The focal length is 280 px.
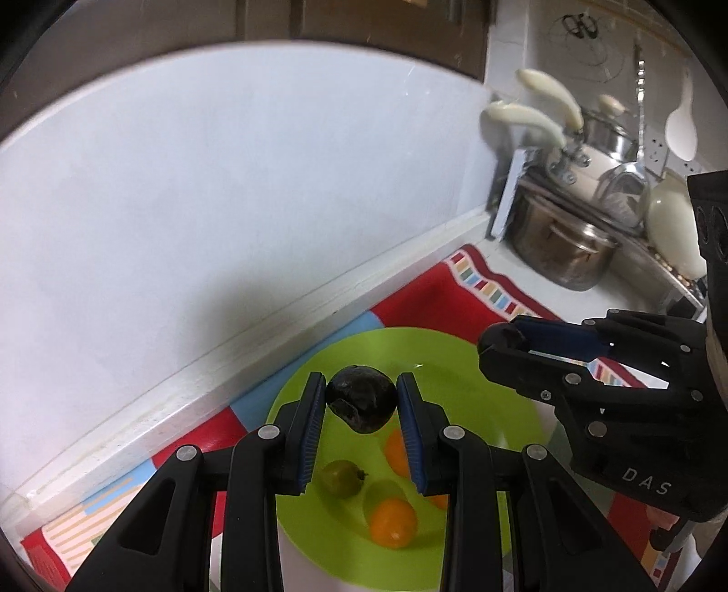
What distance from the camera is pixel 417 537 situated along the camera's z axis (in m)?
0.139

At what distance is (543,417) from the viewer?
206 millimetres

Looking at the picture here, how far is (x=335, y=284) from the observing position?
9.43 inches

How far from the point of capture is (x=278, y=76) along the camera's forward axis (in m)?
0.104

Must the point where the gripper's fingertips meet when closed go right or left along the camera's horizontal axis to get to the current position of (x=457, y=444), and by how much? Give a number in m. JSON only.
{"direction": "right", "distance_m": 0.027}

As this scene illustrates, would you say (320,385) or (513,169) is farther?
(513,169)

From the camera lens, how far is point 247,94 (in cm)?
10.1

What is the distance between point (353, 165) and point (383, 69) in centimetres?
7.7

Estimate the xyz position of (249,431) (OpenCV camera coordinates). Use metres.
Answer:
(-0.084, 0.091, 0.184)

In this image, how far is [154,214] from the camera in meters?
0.104

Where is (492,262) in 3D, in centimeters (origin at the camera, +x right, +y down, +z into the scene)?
(19.1, -6.8, 37.3)

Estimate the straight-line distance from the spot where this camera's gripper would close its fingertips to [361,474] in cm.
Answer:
7.7

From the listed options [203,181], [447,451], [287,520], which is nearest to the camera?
[447,451]

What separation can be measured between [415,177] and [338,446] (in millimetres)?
237

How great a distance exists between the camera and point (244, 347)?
19.5 cm

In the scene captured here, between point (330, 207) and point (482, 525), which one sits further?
point (330, 207)

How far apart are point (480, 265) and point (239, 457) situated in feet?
1.181

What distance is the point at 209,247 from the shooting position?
13.9 cm

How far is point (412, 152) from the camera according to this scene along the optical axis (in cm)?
21.3

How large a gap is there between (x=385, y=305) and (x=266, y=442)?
21.7 centimetres

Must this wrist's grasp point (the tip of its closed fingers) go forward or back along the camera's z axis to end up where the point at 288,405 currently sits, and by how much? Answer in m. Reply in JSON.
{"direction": "back", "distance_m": 0.038}

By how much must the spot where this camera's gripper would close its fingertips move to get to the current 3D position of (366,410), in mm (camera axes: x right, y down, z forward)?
(2, 4, -27)

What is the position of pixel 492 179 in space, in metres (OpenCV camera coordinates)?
(0.203, -0.201, 0.365)

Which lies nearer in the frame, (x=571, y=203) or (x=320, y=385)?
(x=320, y=385)

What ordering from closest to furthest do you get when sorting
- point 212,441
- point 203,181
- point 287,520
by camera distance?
point 203,181
point 287,520
point 212,441

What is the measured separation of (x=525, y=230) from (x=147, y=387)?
0.481 metres

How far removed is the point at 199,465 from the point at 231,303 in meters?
0.129
